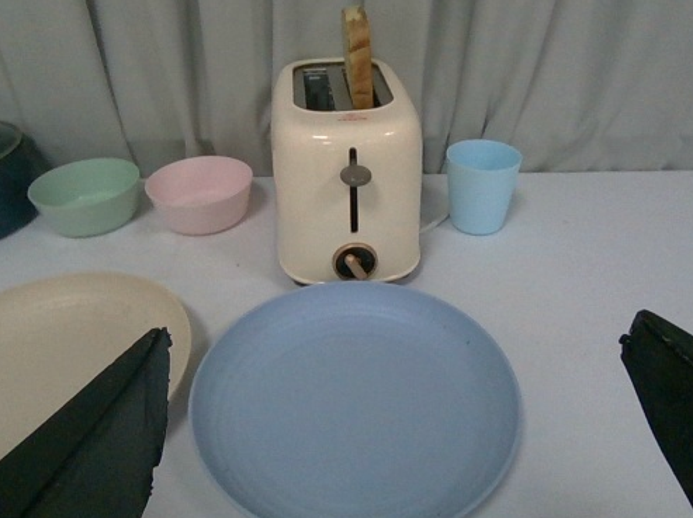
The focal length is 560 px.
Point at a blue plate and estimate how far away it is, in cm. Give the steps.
Position in the image: (353, 407)
Endpoints: (190, 409), (520, 409)
Apparent size = 520 - 190 = 330 px
Physical size ~ 22.1 cm
Distance from the camera = focal length * physical size / apparent size = 560 * 22.1 / 330 = 37.5 cm
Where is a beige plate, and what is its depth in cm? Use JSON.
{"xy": [14, 375], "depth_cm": 42.8}
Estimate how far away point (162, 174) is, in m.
0.64
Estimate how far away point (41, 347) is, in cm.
45.4
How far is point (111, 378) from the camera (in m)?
0.08
